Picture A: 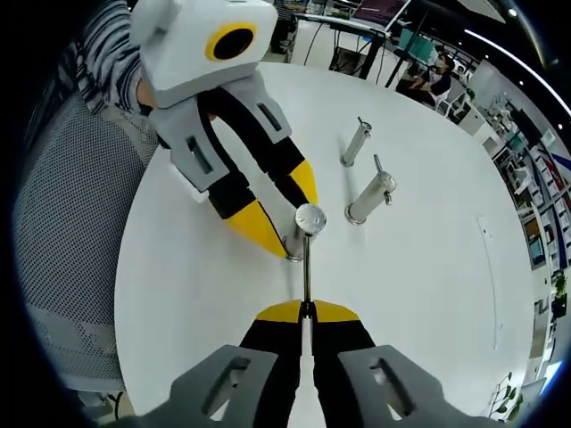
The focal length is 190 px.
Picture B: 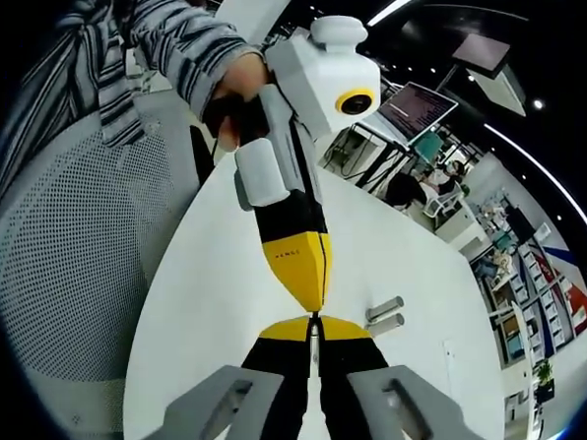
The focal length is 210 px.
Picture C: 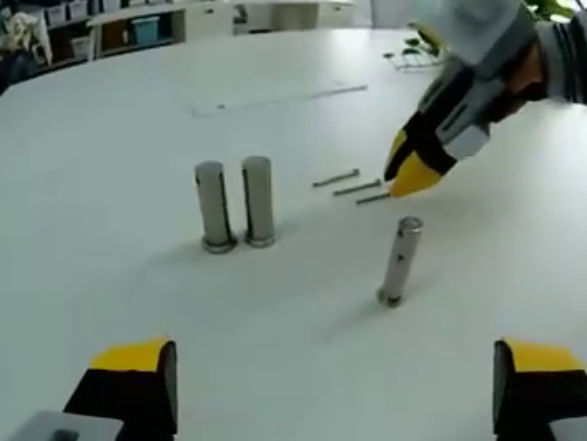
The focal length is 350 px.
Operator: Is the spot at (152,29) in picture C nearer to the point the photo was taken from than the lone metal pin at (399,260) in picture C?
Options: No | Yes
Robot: No
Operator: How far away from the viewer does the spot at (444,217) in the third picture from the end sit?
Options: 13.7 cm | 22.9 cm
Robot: 22.9 cm
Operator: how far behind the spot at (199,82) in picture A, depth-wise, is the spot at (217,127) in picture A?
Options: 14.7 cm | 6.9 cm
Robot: 14.7 cm
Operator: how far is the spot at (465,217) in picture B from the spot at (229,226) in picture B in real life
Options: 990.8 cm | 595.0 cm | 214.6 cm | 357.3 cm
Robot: 357.3 cm
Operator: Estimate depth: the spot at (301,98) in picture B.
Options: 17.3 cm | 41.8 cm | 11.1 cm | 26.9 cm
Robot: 11.1 cm
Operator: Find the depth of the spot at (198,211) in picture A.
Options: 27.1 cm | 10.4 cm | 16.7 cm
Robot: 16.7 cm
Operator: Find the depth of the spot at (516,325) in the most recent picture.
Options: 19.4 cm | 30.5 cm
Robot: 19.4 cm
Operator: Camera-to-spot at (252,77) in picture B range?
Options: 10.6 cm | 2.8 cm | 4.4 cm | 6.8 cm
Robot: 10.6 cm
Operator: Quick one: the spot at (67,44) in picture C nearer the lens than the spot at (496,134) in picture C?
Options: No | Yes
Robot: No
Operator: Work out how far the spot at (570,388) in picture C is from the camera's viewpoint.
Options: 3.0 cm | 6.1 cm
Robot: 6.1 cm
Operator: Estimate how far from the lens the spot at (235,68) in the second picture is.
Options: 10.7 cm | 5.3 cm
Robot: 10.7 cm
